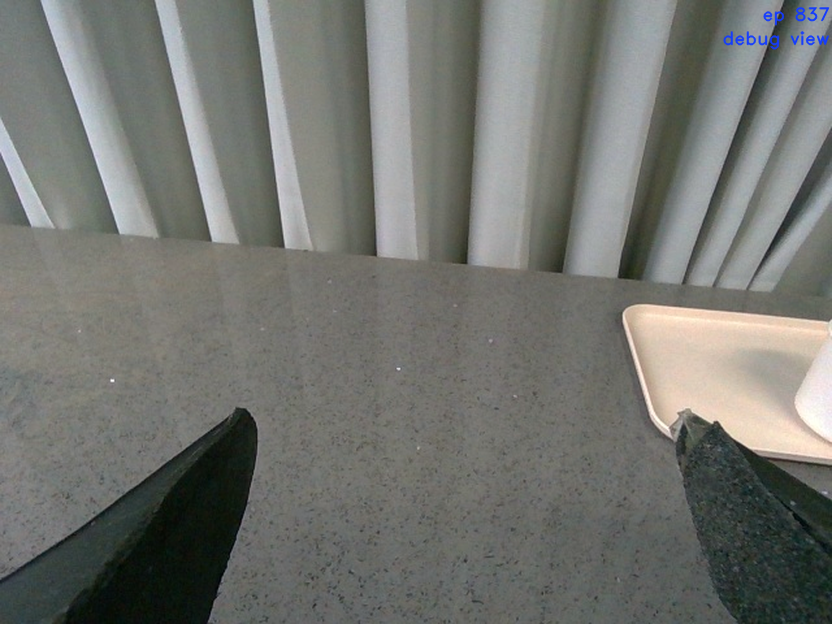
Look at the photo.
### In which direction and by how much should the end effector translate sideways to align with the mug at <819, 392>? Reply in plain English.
Just about 311 millimeters to the right.

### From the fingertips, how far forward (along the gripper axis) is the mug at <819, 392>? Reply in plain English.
It's 245 millimeters.

